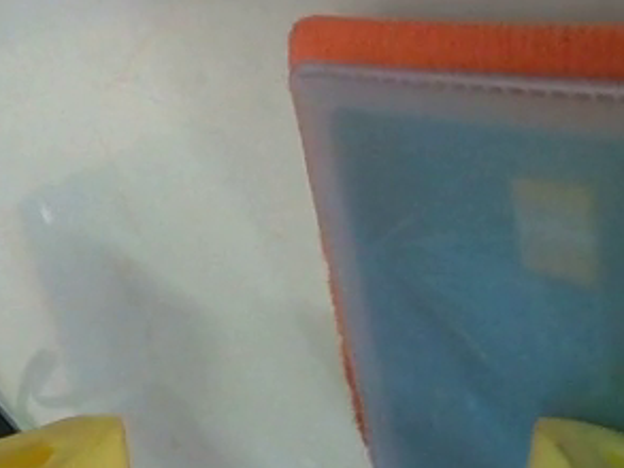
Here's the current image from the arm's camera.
camera to the point at x=199, y=273 distance pls
Measure in centimetres. Format: JSON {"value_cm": 17.7}
Which one's nearer, the point at x=199, y=88 or the point at x=258, y=432? Format: JSON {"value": "point at x=199, y=88"}
The point at x=299, y=311 to the point at x=510, y=215, how far (centimetres)? Format: JSON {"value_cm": 7.2}
I want to know how far the point at x=510, y=215 is from the camera. Measure in centimetres. Format: JSON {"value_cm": 8.6}
Depth reading at the point at x=286, y=254 (centimetres)? Format: JSON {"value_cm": 14.7}
How far back is the point at x=152, y=358 relative to the point at x=299, y=311, as seen by the camera (centimetres)? Format: JSON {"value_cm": 7.0}
